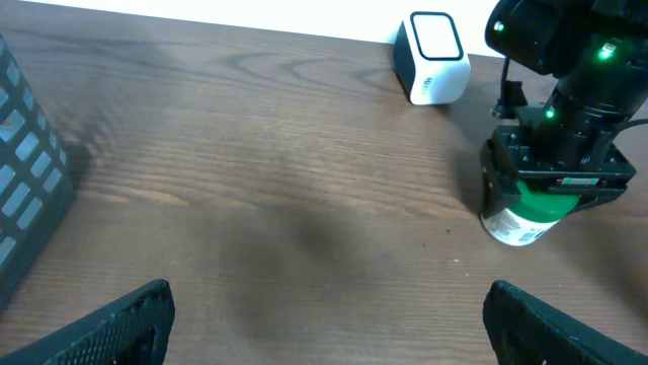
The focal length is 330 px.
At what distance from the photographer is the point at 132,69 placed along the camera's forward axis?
457 millimetres

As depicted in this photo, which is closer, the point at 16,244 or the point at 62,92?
the point at 16,244

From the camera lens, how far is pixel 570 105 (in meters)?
0.254

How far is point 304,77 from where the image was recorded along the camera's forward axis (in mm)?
498

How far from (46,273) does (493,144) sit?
436 millimetres

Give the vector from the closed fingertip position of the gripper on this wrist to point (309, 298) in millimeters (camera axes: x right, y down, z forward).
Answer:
(-16, 76, 218)

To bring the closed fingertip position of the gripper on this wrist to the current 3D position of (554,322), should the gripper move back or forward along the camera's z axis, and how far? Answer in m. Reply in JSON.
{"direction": "back", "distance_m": 0.027}

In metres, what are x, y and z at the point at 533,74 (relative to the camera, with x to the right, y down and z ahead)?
(0.376, -0.197, 0.595)

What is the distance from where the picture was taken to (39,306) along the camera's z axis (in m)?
0.276

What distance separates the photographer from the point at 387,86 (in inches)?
20.21

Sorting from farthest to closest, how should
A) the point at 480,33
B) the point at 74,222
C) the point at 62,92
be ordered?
the point at 480,33 → the point at 62,92 → the point at 74,222

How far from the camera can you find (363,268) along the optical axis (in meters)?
0.338

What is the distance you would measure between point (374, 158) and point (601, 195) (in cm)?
23.3

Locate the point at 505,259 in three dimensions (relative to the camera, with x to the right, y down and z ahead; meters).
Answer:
(0.201, 0.086, 0.368)

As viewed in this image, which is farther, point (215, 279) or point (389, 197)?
point (389, 197)

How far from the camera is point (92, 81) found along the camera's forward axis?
0.433 metres

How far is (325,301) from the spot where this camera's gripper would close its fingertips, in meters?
0.232

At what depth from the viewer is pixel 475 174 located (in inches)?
17.08

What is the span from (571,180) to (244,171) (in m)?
0.327

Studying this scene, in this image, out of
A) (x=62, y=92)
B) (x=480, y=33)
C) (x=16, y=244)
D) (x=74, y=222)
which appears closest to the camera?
(x=16, y=244)

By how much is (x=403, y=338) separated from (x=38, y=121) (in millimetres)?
364

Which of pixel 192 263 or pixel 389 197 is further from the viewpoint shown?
pixel 389 197

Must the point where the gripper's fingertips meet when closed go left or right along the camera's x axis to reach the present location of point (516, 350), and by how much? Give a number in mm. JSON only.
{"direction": "right", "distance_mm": 49}

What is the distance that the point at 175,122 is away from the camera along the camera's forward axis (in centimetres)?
41.3

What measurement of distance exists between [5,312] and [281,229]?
23.9cm

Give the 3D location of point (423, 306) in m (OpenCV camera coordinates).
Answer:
(0.095, 0.122, 0.324)
